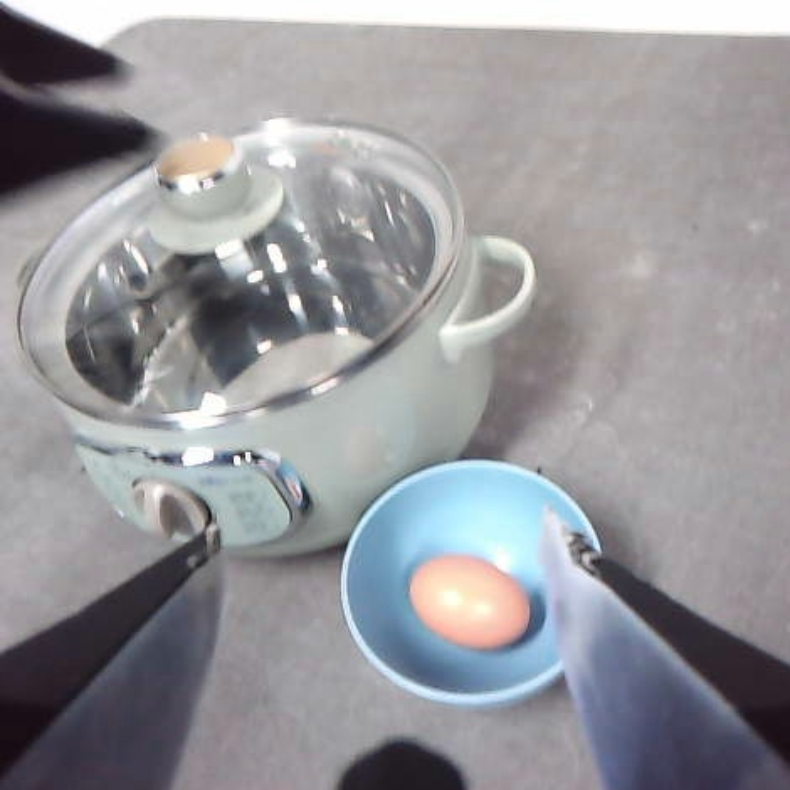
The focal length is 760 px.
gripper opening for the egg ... 0.057 metres
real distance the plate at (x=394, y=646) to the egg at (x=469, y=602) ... 0.041 metres
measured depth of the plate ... 0.356 metres
